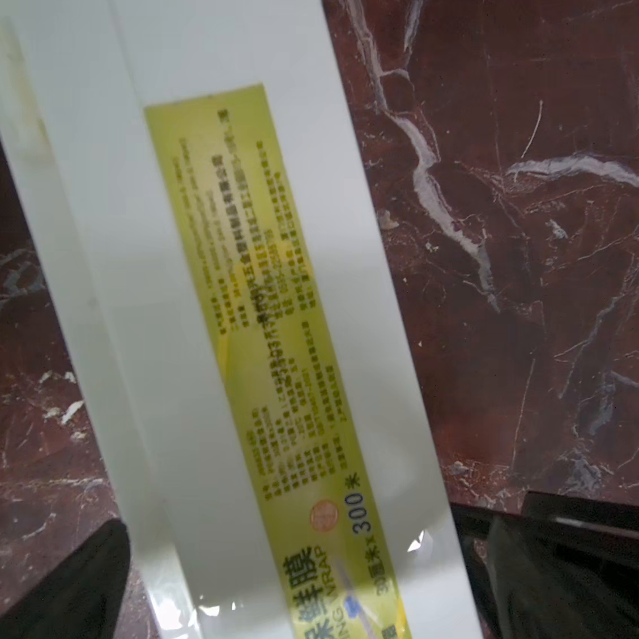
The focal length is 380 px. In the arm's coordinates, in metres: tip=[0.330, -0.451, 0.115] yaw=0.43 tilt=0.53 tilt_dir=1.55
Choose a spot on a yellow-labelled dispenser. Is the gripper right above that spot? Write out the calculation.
Yellow-labelled dispenser: pixel (234, 272)
Where the gripper would land: (258, 428)
Error right in the picture ≈ -0.017 m
Error up in the picture ≈ 0.062 m
Picture right, in the arm's axes = (cos(yaw), sin(yaw)) = (cos(0.43), sin(0.43)) = (0.909, 0.417)
Picture up, in the arm's axes = (-sin(yaw), cos(yaw)) = (-0.417, 0.909)
Move = error right · picture right + error up · picture up = -0.017 · (0.909, 0.417) + 0.062 · (-0.417, 0.909) = (-0.041, 0.049) m
New position = tip + move = (0.330, -0.451) + (-0.041, 0.049) = (0.289, -0.402) m
Length of the move = √((-0.041)² + 0.049²) = 0.064 m
Lined up (within 0.02 m)? 0.064 ≥ 0.02, so no
